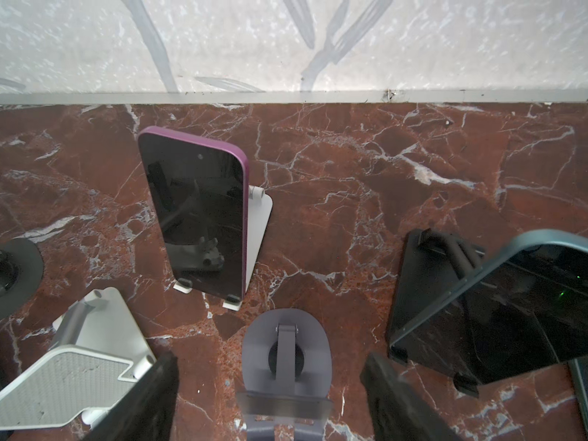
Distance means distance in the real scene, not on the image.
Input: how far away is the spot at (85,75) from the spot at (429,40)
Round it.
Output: ~48 cm
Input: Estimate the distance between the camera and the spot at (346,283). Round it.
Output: ~26 cm
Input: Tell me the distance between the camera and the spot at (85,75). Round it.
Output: ~34 cm
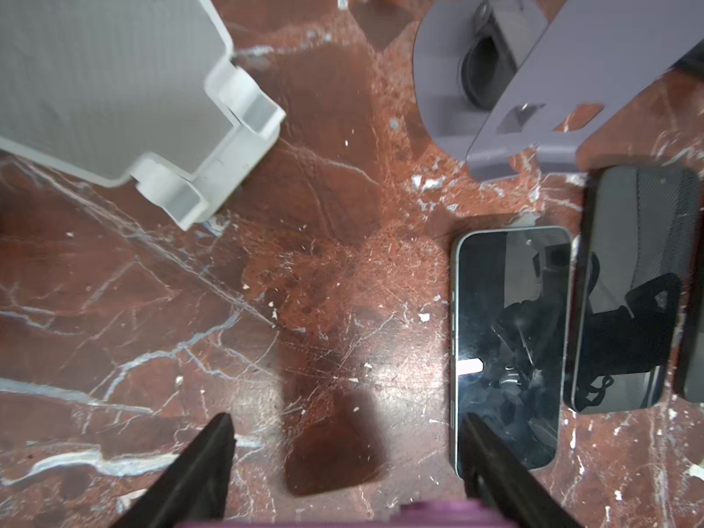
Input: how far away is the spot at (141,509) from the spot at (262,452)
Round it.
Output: ~12 cm
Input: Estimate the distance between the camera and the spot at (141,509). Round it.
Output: ~6 cm
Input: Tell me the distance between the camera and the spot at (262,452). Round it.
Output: ~17 cm
